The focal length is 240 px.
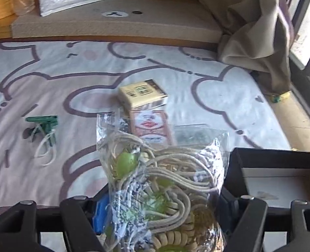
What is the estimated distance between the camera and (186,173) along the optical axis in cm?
12.6

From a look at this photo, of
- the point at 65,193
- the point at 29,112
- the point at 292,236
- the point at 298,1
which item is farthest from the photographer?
the point at 298,1

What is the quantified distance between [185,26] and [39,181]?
48.4cm

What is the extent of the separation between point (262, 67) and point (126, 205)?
59.5 cm

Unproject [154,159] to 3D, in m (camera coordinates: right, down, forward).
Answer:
(0.000, 0.018, 0.128)

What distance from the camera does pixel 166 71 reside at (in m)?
0.527

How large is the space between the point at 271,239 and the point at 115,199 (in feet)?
0.779

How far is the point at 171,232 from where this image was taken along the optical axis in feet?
0.374

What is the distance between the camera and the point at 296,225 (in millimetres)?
71

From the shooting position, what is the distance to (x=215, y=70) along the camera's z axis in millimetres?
563

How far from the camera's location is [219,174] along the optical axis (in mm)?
129

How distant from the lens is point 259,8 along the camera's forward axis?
1.779 feet

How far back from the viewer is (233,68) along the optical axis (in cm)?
58.8

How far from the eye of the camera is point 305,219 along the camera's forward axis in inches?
3.12

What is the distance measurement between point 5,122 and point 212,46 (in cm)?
52.9

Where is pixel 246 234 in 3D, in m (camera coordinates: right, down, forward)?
(0.030, 0.036, 0.070)

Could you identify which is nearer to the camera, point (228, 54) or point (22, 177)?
point (22, 177)

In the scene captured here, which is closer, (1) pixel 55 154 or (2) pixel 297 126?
(1) pixel 55 154

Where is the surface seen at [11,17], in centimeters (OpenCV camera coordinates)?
(-39.6, -29.6, 53.4)

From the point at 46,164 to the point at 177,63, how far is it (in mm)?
373

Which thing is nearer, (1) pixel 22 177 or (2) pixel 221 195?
(2) pixel 221 195

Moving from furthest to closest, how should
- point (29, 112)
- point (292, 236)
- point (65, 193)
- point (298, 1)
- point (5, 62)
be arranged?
point (298, 1) > point (5, 62) > point (29, 112) > point (65, 193) > point (292, 236)

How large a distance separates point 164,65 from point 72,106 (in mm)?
237
